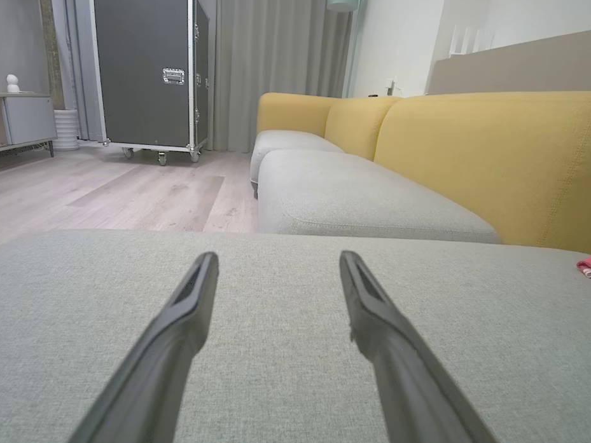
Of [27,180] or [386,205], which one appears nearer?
[386,205]

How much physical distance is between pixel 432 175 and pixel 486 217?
1.067ft

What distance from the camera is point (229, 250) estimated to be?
40.5 cm

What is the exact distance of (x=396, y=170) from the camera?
145.1 centimetres

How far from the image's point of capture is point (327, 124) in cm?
272.6

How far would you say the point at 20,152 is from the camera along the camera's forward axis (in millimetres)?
2489

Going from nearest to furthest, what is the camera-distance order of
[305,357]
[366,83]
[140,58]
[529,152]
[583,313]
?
1. [305,357]
2. [583,313]
3. [529,152]
4. [140,58]
5. [366,83]

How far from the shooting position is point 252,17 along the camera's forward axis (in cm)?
323.2

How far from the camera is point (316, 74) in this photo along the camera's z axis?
349.3 cm

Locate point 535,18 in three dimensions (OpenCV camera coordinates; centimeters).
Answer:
(109.7, -92.8, 145.6)

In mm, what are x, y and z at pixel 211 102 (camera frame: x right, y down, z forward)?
(-930, -1318, 3441)

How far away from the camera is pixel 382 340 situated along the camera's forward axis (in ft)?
0.244

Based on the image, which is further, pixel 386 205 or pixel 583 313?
pixel 386 205

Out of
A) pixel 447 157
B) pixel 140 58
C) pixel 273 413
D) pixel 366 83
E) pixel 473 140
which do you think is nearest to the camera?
pixel 273 413

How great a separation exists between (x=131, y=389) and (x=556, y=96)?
103.2 centimetres

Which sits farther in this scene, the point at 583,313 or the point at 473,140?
the point at 473,140

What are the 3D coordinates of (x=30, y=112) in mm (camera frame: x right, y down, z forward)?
(-1931, -806, 2133)

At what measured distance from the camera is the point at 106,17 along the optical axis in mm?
2126

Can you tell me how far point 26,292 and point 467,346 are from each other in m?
0.417

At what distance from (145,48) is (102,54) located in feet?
1.039

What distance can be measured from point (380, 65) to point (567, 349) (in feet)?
8.689

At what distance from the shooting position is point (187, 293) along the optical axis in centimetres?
8.4

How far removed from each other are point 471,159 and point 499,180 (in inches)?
5.76
